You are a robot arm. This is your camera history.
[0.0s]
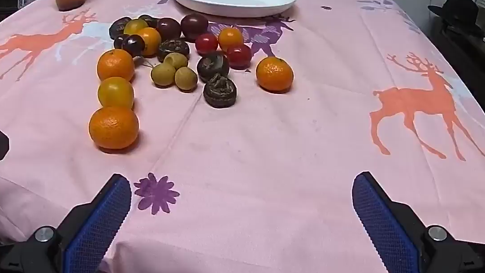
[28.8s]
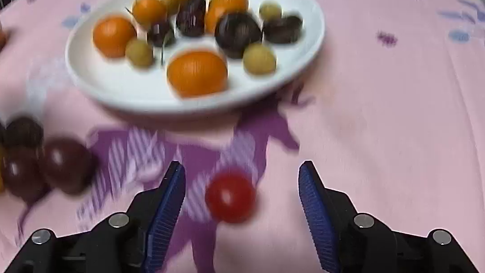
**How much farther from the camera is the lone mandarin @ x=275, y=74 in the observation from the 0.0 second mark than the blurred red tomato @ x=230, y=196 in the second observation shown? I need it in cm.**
15.9 centimeters.

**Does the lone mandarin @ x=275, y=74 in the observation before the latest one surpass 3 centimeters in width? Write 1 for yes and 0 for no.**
1

